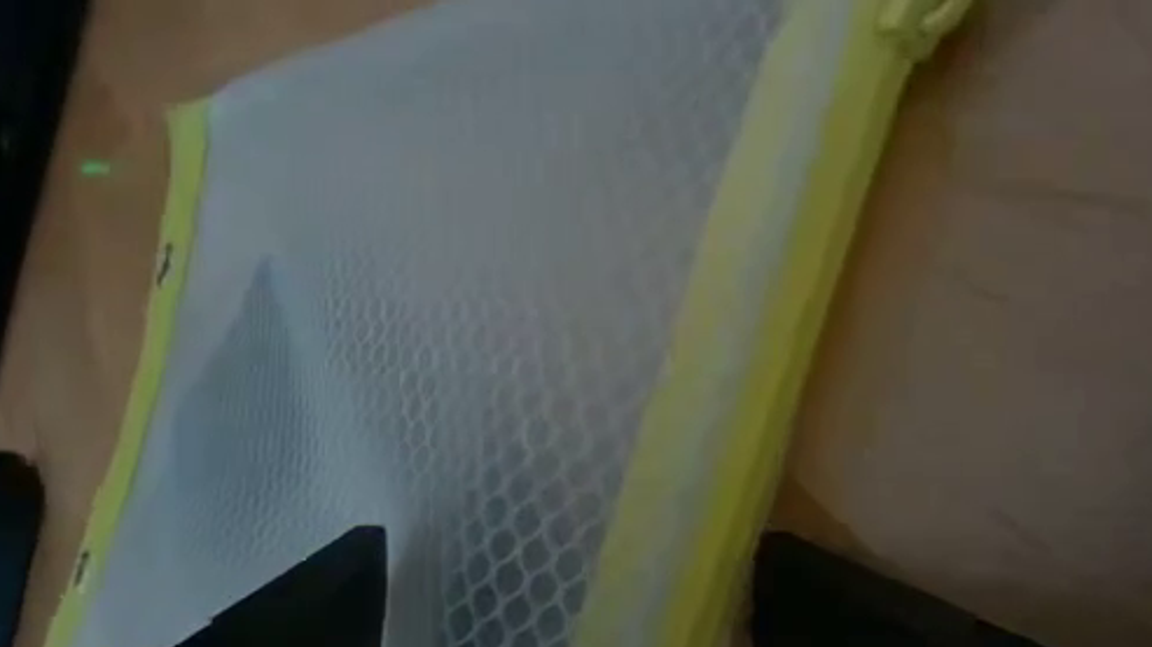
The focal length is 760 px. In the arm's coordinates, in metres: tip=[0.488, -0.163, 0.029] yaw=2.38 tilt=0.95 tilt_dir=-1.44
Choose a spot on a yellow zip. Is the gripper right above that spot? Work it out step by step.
Yellow zip: pixel (720, 444)
Where the gripper would land: (572, 560)
Error right in the image ~ 0.025 m
Error up in the image ~ 0.014 m
Image right, in the arm's axes = (cos(yaw), sin(yaw)) = (cos(2.38), sin(2.38)) = (-0.724, 0.690)
Image up, in the arm's axes = (-sin(yaw), cos(yaw)) = (-0.690, -0.724)
Move = error right * image right + error up * image up = 0.025 * (-0.724, 0.690) + 0.014 * (-0.690, -0.724) = (-0.028, 0.007) m
New position = tip + move = (0.488, -0.163) + (-0.028, 0.007) = (0.460, -0.156) m
Length of the move = sqrt((-0.028)**2 + 0.007**2) = 0.029 m
Lined up (within 0.02 m)? 0.029 >= 0.02, so no
